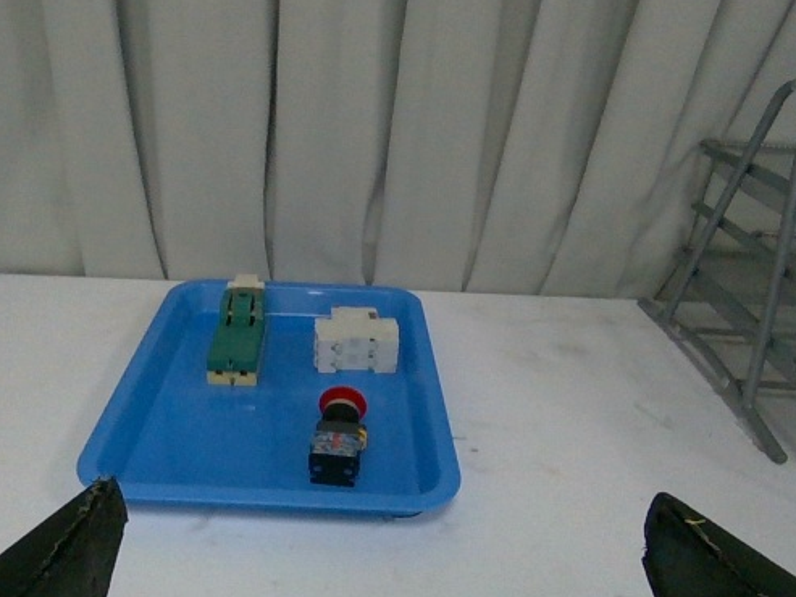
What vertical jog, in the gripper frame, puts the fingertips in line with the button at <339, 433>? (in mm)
Down 219 mm.

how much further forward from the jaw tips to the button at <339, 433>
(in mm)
About 302 mm.

